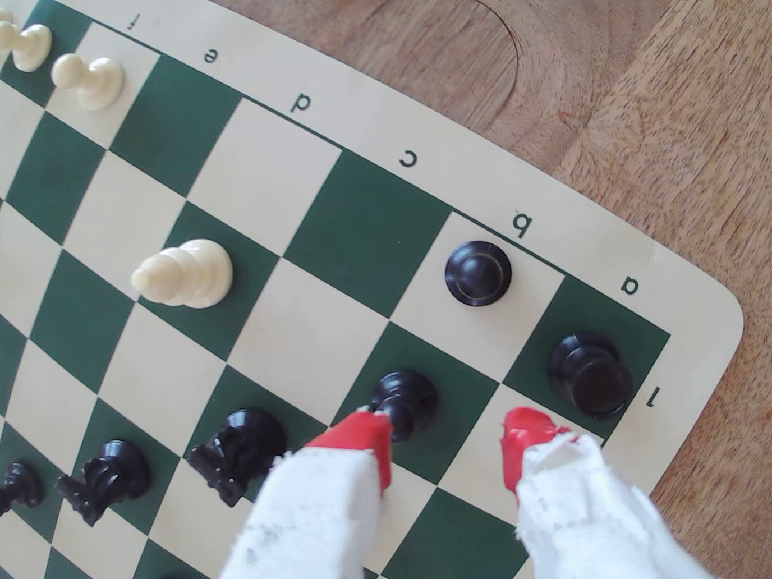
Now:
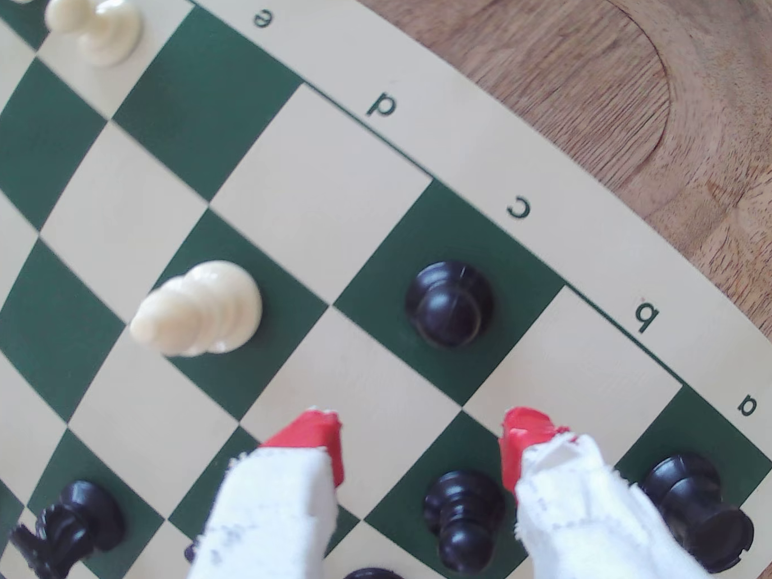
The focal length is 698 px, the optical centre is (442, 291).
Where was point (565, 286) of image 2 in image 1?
[453, 211]
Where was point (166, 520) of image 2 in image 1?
[181, 458]
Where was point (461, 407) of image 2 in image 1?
[388, 319]
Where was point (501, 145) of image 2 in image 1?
[389, 116]
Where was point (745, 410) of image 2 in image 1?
[629, 290]
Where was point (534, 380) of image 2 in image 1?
[441, 288]
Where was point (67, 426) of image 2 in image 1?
[97, 396]
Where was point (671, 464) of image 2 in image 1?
[567, 340]
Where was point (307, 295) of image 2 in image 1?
[264, 252]
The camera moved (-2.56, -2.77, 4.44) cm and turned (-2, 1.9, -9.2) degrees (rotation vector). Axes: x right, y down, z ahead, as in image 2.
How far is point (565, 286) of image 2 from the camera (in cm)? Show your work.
Same point in image 1: (453, 211)
Lens distortion: small
Corrected for the turn = (453, 211) rotated by (2, -1.9, 9.2) degrees = (445, 187)
Shift in x = 445 - 565 = -120 px
Pixels from centre = 445 - 442 = 3 px
Depth = (focal length * move right - pixels from centre * move ahead) / shift = (698 * (-2.56) - 3 * 4.44) / (-120) = (-1786.88 - 13.32) / (-120) = -1800.2 / (-120) = 15.0 cm
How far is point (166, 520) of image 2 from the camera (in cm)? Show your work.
Same point in image 1: (181, 458)
Lens distortion: too large to triangulate
Estimated depth ≈ 15.5 cm
